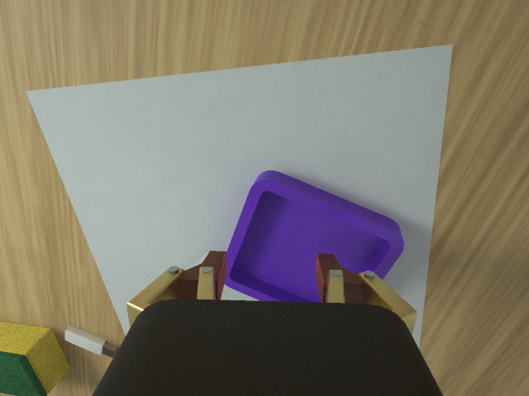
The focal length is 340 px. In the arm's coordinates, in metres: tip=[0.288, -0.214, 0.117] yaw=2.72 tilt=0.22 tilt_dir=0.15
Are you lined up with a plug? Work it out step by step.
Plug: pixel (89, 341)
Spot straight below the gripper: (283, 222)
Offset right in the image ≈ -0.173 m
Offset up in the image ≈ -0.147 m
Image right, in the arm's axes = (cos(yaw), sin(yaw)) = (cos(2.72), sin(2.72)) = (-0.912, 0.409)
Image up, in the arm's axes = (-sin(yaw), cos(yaw)) = (-0.409, -0.912)
Move = offset right · image right + offset up · image up = -0.173 · (-0.912, 0.409) + (-0.147) · (-0.409, -0.912) = (0.218, 0.063) m
New position = tip + move = (0.288, -0.214) + (0.218, 0.063) = (0.506, -0.151) m
Length of the move = √(0.218² + 0.063²) = 0.227 m
Lined up (within 0.02 m)? 0.227 ≥ 0.02, so no
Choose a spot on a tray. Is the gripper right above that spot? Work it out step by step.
Tray: pixel (301, 235)
Spot straight below the gripper: (283, 222)
Offset right in the image ≈ 0.011 m
Offset up in the image ≈ -0.008 m
Image right, in the arm's axes = (cos(yaw), sin(yaw)) = (cos(2.72), sin(2.72)) = (-0.912, 0.409)
Image up, in the arm's axes = (-sin(yaw), cos(yaw)) = (-0.409, -0.912)
Move = offset right · image right + offset up · image up = 0.011 · (-0.912, 0.409) + (-0.008) · (-0.409, -0.912) = (-0.007, 0.012) m
New position = tip + move = (0.288, -0.214) + (-0.007, 0.012) = (0.281, -0.202) m
Length of the move = √((-0.007)² + 0.012²) = 0.014 m
Lined up (within 0.02 m)? 0.014 < 0.02, so yes
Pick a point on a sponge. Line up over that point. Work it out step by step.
Sponge: pixel (30, 360)
Spot straight below the gripper: (283, 222)
Offset right in the image ≈ -0.219 m
Offset up in the image ≈ -0.156 m
Image right, in the arm's axes = (cos(yaw), sin(yaw)) = (cos(2.72), sin(2.72)) = (-0.912, 0.409)
Image up, in the arm's axes = (-sin(yaw), cos(yaw)) = (-0.409, -0.912)
Move = offset right · image right + offset up · image up = -0.219 · (-0.912, 0.409) + (-0.156) · (-0.409, -0.912) = (0.264, 0.053) m
New position = tip + move = (0.288, -0.214) + (0.264, 0.053) = (0.552, -0.161) m
Length of the move = √(0.264² + 0.053²) = 0.269 m
Lined up before the move (within 0.02 m)? 0.269 ≥ 0.02, so no
